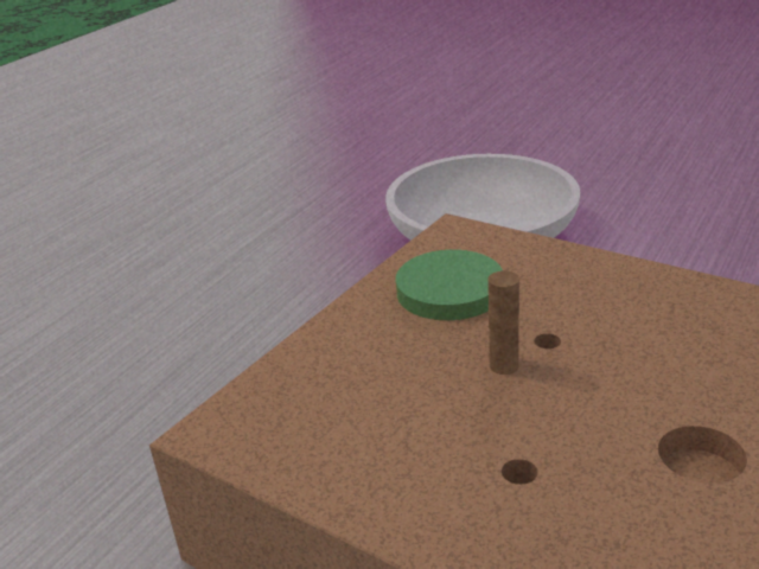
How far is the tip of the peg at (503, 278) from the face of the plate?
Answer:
3.3 cm
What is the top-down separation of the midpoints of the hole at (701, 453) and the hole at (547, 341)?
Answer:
6.7 cm
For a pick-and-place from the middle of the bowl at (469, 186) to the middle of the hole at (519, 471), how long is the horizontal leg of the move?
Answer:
23.2 cm
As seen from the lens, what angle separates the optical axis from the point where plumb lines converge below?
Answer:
59 degrees
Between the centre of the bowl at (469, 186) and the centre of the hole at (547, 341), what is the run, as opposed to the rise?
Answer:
17.0 cm
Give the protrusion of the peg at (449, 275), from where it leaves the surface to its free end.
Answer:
0.7 cm
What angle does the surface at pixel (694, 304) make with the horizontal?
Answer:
0 degrees
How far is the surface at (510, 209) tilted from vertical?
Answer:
63 degrees
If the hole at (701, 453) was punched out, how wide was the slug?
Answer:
2.3 cm
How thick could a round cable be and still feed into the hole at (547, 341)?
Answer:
0.9 cm
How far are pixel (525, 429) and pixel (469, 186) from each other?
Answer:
25.6 cm
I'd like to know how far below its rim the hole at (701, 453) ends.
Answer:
0.9 cm
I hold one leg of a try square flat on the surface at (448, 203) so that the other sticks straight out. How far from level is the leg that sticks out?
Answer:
57 degrees
